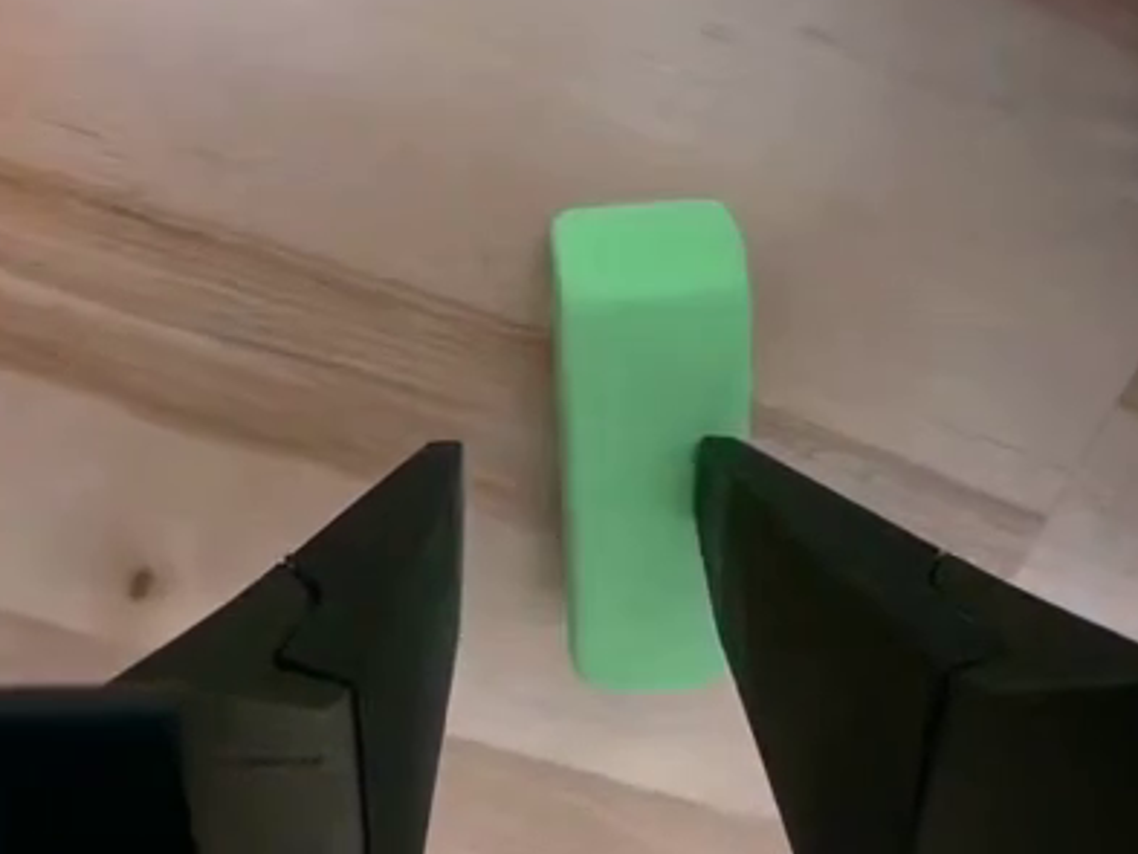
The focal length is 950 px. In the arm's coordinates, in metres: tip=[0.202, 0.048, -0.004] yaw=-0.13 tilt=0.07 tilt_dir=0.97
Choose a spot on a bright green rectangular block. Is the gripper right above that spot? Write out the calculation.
Bright green rectangular block: pixel (644, 441)
Where the gripper would land: (601, 490)
Error right in the picture ≈ 0.005 m
Error up in the picture ≈ 0.006 m
Picture right, in the arm's axes = (cos(yaw), sin(yaw)) = (cos(-0.13), sin(-0.13)) = (0.992, -0.130)
Picture up, in the arm's axes = (-sin(yaw), cos(yaw)) = (0.130, 0.992)
Move = error right * picture right + error up * picture up = 0.005 * (0.992, -0.130) + 0.006 * (0.130, 0.992) = (0.006, 0.005) m
Goal = tip + move = (0.202, 0.048) + (0.006, 0.005) = (0.208, 0.053) m
Distance to move = sqrt(0.006^2 + 0.005^2) = 0.008 m
Lined up (within 0.02 m)? 0.008 < 0.02, so yes
